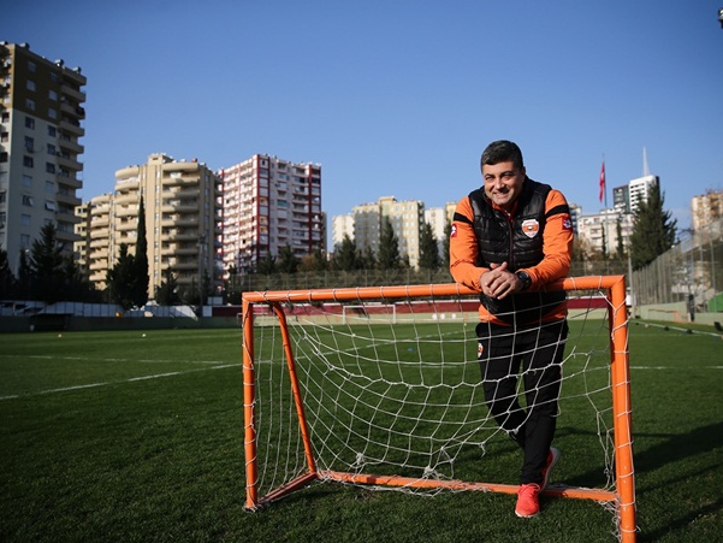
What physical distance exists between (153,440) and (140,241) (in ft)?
200

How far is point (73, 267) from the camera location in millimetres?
54039

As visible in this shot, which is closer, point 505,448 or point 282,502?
point 282,502

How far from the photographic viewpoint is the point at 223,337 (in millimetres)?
23372

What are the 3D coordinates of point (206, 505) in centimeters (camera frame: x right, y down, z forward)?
(-83, 126, 276)

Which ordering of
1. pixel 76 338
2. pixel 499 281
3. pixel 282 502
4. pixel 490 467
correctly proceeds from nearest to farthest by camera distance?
pixel 499 281 < pixel 282 502 < pixel 490 467 < pixel 76 338

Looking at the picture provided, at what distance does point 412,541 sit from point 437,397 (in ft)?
13.5

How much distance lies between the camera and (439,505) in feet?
8.87

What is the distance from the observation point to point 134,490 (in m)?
3.01

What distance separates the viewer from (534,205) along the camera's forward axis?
2775 mm

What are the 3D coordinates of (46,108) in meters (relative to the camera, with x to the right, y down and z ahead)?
(-35.33, -18.22, 58.37)

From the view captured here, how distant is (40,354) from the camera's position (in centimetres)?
1364

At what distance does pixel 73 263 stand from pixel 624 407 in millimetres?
65437

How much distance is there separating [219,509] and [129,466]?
116cm

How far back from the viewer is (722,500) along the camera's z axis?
103 inches

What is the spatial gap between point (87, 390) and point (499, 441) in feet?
18.2

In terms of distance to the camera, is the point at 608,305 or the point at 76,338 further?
the point at 76,338

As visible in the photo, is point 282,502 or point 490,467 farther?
point 490,467

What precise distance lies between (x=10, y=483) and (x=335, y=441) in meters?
2.18

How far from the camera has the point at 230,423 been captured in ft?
16.1

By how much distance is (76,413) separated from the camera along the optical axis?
17.6ft

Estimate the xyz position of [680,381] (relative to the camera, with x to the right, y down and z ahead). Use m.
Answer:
(4.39, 1.51, 6.89)

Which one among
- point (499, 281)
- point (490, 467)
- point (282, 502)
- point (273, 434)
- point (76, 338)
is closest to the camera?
point (499, 281)
